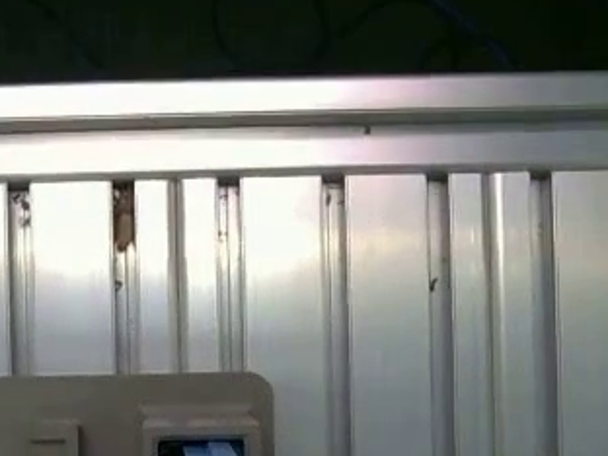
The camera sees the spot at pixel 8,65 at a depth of 109.7 centimetres.
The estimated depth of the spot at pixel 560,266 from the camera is 31.3 centimetres.
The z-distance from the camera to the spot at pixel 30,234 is 28.6 centimetres.
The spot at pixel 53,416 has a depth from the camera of 26.7 centimetres.
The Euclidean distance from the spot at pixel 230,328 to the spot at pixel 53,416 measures 7.4 centimetres.
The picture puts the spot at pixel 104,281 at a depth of 28.4 centimetres.
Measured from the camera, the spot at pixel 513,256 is 31.1 centimetres away.
